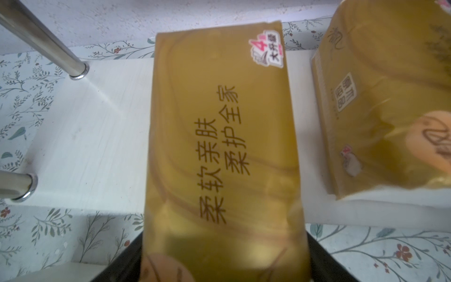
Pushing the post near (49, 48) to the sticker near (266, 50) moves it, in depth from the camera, closer
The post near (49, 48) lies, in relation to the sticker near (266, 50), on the left side of it in the image.
